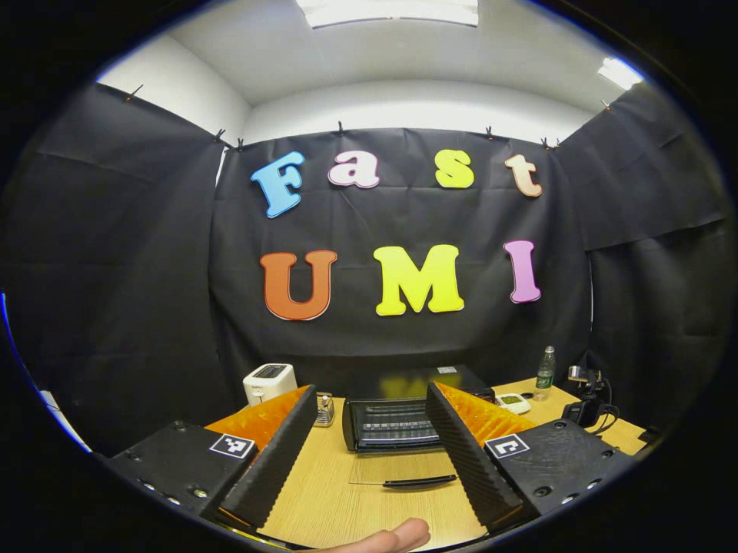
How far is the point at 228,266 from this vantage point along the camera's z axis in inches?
34.96

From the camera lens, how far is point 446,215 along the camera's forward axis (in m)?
0.956

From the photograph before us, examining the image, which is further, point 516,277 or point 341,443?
point 516,277

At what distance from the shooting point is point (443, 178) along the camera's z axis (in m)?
0.989

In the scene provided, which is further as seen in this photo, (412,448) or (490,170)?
(490,170)

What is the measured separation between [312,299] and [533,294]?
35.23 inches

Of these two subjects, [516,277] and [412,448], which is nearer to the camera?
[412,448]

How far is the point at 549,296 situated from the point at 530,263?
0.187m

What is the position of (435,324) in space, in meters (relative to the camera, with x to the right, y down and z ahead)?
(0.243, 0.200, 0.861)

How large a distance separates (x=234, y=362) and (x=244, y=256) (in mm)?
492

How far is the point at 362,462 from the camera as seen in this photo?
395 millimetres

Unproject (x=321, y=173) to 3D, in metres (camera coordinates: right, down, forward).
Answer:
(-0.209, -0.514, 0.975)

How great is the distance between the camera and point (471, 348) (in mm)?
835

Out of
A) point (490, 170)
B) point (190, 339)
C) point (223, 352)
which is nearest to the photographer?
point (190, 339)

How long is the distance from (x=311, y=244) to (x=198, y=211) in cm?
53.5

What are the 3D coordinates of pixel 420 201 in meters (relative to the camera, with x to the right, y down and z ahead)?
(0.210, -0.354, 0.961)

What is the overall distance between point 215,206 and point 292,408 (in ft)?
3.759

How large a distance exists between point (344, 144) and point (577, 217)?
1196mm

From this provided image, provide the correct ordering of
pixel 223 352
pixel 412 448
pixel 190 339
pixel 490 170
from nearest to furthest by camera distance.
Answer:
1. pixel 412 448
2. pixel 190 339
3. pixel 223 352
4. pixel 490 170

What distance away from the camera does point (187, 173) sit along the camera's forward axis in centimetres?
74.6

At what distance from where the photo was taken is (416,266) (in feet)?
2.979

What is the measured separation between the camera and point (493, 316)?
33.58 inches

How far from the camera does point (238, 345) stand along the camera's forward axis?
85.7 cm
